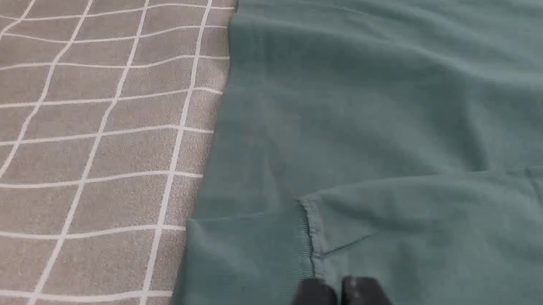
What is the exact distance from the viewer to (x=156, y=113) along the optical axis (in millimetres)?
405

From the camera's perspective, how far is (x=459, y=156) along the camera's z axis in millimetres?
348

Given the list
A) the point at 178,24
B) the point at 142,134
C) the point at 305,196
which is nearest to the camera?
the point at 305,196

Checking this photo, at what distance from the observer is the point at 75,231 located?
1.082ft

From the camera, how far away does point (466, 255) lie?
29.3cm

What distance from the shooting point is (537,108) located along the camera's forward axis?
37.4 cm

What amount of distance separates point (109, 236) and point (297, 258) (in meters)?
0.093

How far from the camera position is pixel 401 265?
11.51 inches

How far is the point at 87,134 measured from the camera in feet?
1.296

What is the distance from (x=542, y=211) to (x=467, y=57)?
5.92 inches

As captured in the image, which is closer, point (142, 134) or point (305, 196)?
point (305, 196)

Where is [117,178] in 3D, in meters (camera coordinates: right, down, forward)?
(-0.082, 0.014, 0.360)

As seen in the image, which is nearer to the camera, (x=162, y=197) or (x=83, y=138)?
(x=162, y=197)

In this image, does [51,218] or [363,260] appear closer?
[363,260]

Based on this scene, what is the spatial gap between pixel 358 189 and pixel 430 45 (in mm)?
159

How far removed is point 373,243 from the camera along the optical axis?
30.5 cm

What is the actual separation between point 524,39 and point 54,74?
1.045 feet

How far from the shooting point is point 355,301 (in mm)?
102

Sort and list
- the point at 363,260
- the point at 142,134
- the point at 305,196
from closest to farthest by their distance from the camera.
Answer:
the point at 363,260 → the point at 305,196 → the point at 142,134

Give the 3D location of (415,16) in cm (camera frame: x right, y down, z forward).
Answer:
(10.5, -9.9, 47.2)

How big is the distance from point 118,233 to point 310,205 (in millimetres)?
95

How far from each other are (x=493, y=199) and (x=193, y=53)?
0.776 ft

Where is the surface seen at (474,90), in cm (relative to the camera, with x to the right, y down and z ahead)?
(12.5, -3.8, 39.4)
